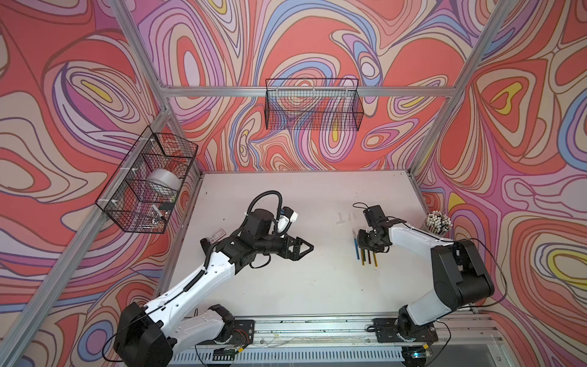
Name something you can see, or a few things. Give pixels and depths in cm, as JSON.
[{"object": "aluminium frame corner post", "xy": [197, 169], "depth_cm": 122.3}, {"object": "silver tape roll", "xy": [167, 183], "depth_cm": 73.9}]
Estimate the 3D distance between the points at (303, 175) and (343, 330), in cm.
75.7
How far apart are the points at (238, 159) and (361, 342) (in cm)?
97.5
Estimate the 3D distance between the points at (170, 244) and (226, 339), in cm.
51.9
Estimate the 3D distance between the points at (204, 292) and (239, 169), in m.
0.864
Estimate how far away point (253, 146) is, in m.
1.149
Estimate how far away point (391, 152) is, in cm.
118.0
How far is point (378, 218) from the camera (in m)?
0.763
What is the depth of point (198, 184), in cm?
121.5
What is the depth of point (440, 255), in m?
0.470
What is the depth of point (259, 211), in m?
0.615
